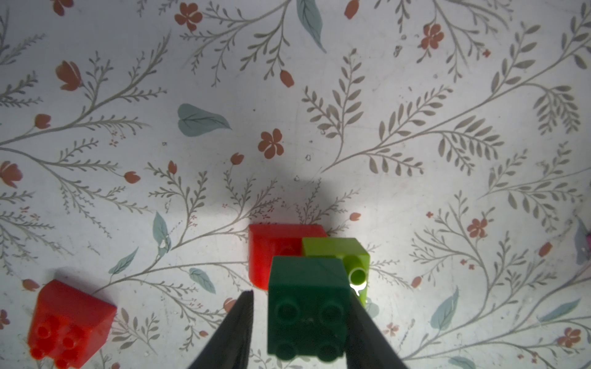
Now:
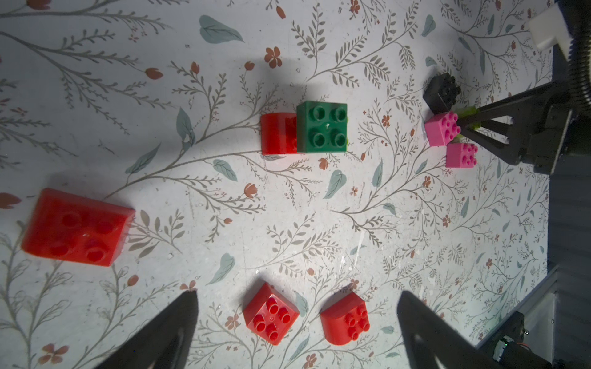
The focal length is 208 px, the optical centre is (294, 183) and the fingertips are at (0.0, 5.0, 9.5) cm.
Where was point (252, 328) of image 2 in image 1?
out of view
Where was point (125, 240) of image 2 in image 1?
[109, 332]
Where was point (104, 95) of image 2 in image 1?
[91, 201]
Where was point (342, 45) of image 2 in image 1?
[395, 110]
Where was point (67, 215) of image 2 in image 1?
[41, 327]
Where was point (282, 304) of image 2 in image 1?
out of view
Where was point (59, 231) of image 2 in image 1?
[37, 339]
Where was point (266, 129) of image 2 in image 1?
[252, 247]
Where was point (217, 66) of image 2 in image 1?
[197, 163]
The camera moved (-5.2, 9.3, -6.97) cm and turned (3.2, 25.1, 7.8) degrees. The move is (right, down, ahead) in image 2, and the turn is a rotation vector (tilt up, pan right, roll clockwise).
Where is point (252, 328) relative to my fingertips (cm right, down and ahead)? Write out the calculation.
Match in image 1: out of view, so can't triangulate
Depth ≈ 17.3 cm
Right of the camera ≈ -3.5 cm
Down from the camera ≈ 11.3 cm
Offset = (right, down, depth) - fingertips = (-3.5, 11.3, 17.3) - (0.0, 5.0, 9.5) = (-3.5, 6.3, 7.8) cm
Between the fingers? no
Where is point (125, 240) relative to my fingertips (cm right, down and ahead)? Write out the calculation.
Match in image 1: (109, 332)
Lens distortion: small
With the camera's turn undone = (109, 332) rotated by (-3.2, -25.1, -7.8) degrees = (-163, 551)
Disparity in y = 551 - 240 = 311 px
Pixels from centre = 551 - 183 = 368 px
Depth = (focal length · move down - pixels from centre · move ahead) / disparity = (208 · 9.3 - 368 · (-6.97)) / 311 = (1934.4 - (-2564.96)) / 311 = 4499.36 / 311 = 14.5 cm
Right of the camera ≈ -11.9 cm
Down from the camera ≈ 3.7 cm
Offset = (right, down, depth) - fingertips = (-11.9, 3.7, 14.5) - (0.0, 5.0, 9.5) = (-11.9, -1.3, 5.0) cm
Between the fingers? no
